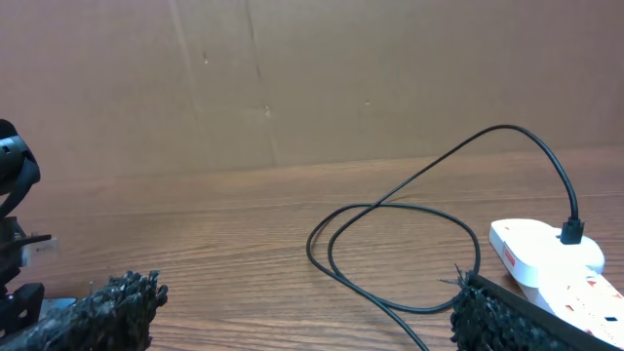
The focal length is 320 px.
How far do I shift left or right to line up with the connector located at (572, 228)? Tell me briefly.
Should be 23.8 centimeters to the right.
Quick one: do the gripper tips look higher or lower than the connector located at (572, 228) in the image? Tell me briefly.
In the image, the gripper tips appear lower than the connector located at (572, 228).
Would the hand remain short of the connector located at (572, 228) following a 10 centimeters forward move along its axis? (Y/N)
Y
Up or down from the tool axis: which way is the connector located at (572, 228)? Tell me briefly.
Go down.
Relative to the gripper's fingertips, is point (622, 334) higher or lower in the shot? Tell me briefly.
Point (622, 334) is lower in the shot.
